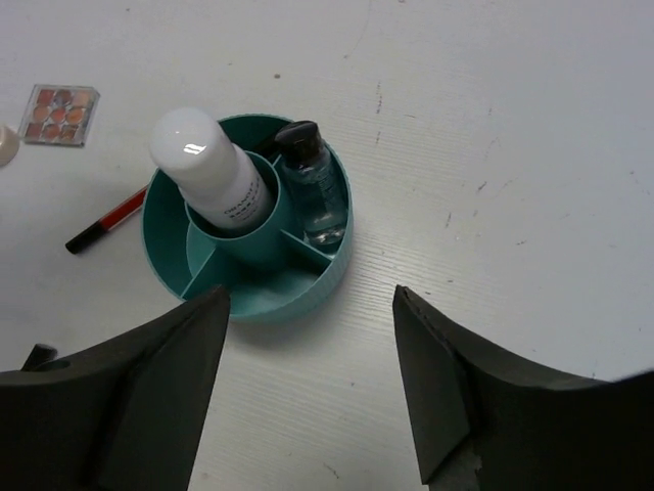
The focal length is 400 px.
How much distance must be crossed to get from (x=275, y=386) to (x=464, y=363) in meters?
0.278

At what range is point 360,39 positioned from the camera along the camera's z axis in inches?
16.40

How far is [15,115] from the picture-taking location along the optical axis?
432mm

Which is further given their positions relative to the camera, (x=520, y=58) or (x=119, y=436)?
(x=520, y=58)

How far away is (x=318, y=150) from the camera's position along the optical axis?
265 mm

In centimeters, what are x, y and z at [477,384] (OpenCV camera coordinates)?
(2.6, 2.3, 6.9)

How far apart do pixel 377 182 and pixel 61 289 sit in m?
0.314

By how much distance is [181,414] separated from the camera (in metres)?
0.102

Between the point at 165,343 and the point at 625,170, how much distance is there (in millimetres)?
412

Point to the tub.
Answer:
(246, 307)

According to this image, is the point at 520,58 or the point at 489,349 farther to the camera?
the point at 520,58

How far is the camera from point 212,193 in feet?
0.692

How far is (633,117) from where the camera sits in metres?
0.366

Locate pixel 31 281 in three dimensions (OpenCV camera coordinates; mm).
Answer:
(-284, 29, 379)

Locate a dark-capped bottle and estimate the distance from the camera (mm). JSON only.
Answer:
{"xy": [312, 184], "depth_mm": 278}

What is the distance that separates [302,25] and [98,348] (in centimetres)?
43.3

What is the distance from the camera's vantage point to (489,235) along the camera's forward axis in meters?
0.349

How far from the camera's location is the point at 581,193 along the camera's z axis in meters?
0.351
